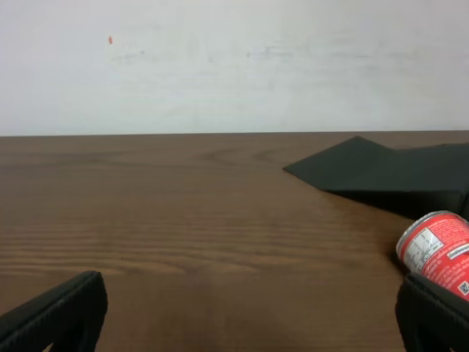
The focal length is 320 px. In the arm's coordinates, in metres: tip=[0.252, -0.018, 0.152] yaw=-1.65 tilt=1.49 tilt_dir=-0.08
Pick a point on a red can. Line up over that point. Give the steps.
Red can: at (445, 252)
Going straight down, the gripper lands: below the image
Offset right in the image ≈ 0.165 m
Offset up in the image ≈ 0.130 m
Image right, in the arm's axes = (cos(yaw), sin(yaw)) = (cos(-1.65), sin(-1.65)) = (-0.079, -0.997)
Image up, in the arm's axes = (-sin(yaw), cos(yaw)) = (0.997, -0.079)
Move = offset right × image right + offset up × image up = 0.165 × (-0.079, -0.997) + 0.130 × (0.997, -0.079) = (0.117, -0.175) m
Goal = tip + move = (0.252, -0.018) + (0.117, -0.175) = (0.369, -0.193) m
Distance to move = √(0.117² + (-0.175)²) = 0.211 m
Lined up already (within 0.02 m)? 0.211 ≥ 0.02, so no
